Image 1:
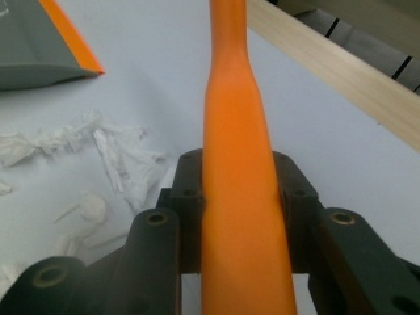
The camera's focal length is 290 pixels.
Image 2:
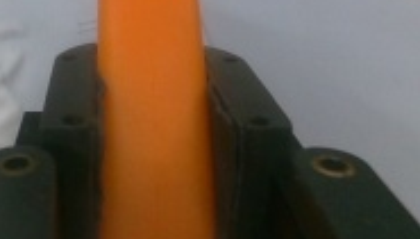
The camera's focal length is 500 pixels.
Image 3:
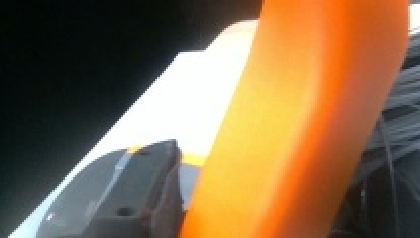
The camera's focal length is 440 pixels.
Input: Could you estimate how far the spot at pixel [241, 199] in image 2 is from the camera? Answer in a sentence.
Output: The depth is 8.1cm.
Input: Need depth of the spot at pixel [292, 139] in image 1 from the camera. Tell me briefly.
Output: 19.7cm from the camera.
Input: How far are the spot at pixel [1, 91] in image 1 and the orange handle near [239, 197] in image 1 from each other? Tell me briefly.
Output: Straight line: 20.9cm.
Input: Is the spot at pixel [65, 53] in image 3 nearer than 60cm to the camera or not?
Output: no
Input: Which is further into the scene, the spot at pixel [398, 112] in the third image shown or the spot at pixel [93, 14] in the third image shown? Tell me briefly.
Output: the spot at pixel [93, 14] in the third image shown
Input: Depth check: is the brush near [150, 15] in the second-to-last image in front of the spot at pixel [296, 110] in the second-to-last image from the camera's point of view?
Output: yes
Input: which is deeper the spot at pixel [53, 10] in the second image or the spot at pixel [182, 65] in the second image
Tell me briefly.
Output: The spot at pixel [53, 10] in the second image.
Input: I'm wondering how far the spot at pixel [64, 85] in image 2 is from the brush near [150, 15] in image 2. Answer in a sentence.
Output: That's roughly 2.1cm.
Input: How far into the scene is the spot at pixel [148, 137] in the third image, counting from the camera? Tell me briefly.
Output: 45.5cm.
